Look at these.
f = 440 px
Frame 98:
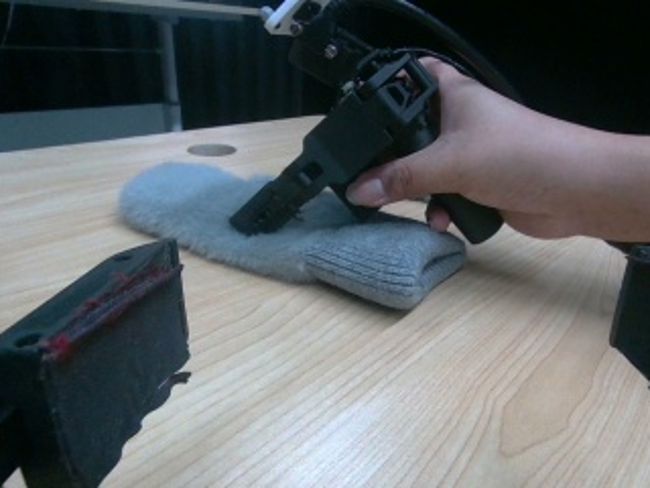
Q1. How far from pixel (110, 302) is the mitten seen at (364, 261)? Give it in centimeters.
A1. 16.0 centimeters

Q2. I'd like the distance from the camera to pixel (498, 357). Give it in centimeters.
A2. 19.9 centimeters

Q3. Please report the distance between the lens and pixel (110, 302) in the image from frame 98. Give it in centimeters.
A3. 7.0 centimeters

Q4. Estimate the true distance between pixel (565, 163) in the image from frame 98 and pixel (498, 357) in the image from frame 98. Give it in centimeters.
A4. 9.5 centimeters

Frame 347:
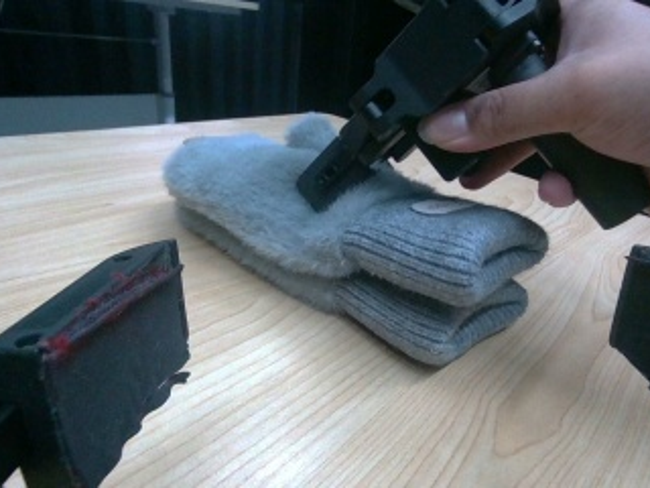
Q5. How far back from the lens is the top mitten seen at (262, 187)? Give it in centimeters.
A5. 23.4 centimeters

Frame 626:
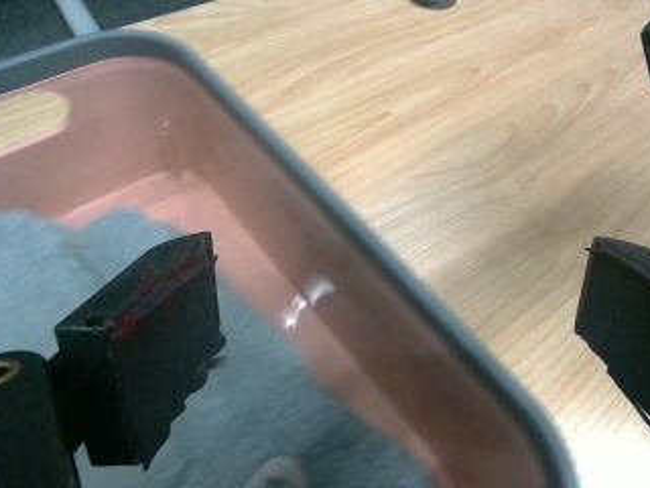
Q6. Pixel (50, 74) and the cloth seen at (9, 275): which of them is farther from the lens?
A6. pixel (50, 74)

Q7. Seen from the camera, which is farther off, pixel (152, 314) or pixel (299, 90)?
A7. pixel (299, 90)

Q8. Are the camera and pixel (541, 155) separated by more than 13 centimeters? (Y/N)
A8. Y

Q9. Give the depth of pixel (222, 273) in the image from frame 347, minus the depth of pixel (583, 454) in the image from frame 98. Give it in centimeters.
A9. 9.6 centimeters

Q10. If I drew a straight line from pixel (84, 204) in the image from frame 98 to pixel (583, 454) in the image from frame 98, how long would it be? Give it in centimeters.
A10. 33.7 centimeters

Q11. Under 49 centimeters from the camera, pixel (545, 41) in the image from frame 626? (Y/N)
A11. Y

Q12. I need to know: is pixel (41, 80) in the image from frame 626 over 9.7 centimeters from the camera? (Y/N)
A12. Y

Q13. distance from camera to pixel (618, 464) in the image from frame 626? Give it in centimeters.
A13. 19.3 centimeters

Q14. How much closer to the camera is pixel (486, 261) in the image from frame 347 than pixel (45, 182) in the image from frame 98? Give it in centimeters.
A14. 18.7 centimeters

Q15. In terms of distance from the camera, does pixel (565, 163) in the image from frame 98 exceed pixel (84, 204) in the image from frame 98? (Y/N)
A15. N

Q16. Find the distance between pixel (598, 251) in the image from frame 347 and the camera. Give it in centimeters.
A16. 32.1 centimeters

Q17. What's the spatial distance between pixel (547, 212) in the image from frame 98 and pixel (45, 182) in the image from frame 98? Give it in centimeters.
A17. 36.6 centimeters

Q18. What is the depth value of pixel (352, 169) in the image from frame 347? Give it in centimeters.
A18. 20.5 centimeters

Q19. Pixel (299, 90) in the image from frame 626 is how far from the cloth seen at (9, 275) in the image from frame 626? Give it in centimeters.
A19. 22.4 centimeters

